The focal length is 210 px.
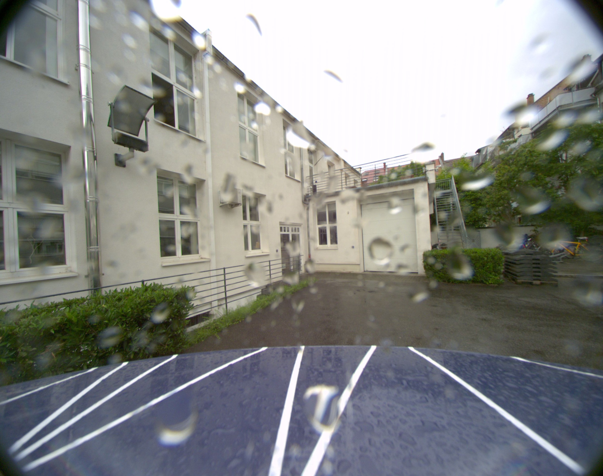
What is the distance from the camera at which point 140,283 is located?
15.9 ft

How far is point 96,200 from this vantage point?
4.28 m

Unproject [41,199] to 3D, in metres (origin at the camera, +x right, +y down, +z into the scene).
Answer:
(-6.81, -1.07, 5.52)

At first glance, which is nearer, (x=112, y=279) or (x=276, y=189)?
(x=112, y=279)

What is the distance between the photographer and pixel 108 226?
4422 mm

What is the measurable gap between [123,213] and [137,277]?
1.46m

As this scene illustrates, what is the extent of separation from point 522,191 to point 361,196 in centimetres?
981

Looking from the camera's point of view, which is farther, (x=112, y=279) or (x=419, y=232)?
(x=419, y=232)

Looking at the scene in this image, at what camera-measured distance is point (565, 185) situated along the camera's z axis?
11.8 m

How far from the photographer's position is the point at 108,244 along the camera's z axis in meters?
4.41

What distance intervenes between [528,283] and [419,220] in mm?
3768

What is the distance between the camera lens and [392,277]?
9.57m

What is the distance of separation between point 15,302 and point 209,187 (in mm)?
4382

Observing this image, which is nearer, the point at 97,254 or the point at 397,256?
the point at 97,254

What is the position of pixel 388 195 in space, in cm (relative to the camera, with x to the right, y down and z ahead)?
(381, -199, 937)

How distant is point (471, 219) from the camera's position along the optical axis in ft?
52.5

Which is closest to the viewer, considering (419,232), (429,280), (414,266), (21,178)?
(21,178)

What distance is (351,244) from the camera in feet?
33.3

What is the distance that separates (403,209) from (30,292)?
11.2m

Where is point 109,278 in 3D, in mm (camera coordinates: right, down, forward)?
(-4009, 786, 4398)

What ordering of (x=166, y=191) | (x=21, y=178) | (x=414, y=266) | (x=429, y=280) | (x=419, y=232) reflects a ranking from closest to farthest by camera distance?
(x=21, y=178) < (x=166, y=191) < (x=429, y=280) < (x=419, y=232) < (x=414, y=266)

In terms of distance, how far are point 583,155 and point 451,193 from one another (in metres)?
5.88

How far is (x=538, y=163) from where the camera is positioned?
37.2 feet
